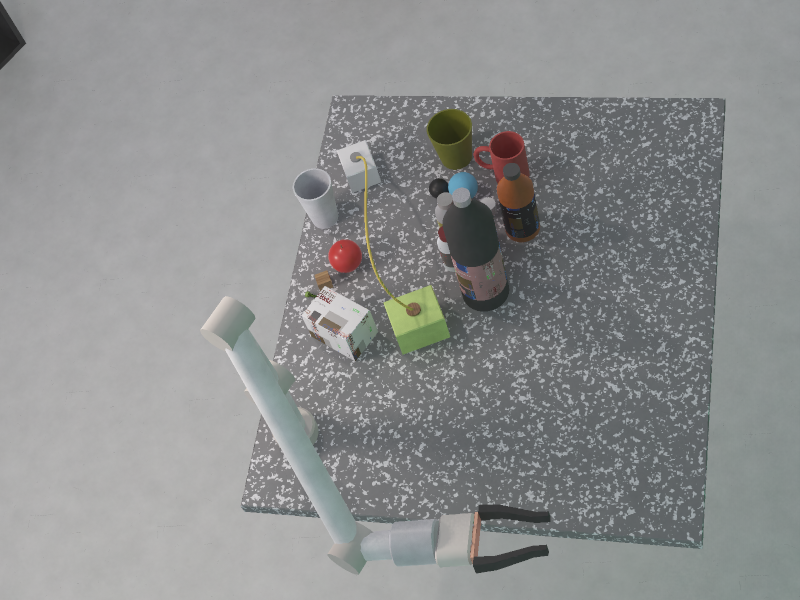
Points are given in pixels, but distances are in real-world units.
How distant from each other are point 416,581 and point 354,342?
0.925 m

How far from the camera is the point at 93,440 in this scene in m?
3.585

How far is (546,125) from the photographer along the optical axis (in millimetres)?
2748

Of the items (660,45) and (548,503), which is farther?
(660,45)

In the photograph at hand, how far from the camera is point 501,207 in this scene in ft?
8.371

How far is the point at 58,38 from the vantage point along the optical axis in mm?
4349

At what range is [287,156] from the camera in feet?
12.934

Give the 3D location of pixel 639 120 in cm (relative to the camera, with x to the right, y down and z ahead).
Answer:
(46.5, -34.8, 271.3)

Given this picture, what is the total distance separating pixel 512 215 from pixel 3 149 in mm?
2141

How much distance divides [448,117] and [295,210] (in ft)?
3.950

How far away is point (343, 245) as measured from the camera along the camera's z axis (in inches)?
103.14

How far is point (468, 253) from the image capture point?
7.844 ft

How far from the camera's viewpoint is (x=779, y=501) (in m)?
3.170

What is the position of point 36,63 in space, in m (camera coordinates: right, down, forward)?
(-1.121, -0.729, 4.311)

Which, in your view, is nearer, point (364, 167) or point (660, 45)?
point (364, 167)

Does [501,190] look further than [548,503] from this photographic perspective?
Yes

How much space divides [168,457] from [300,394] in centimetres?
108.1
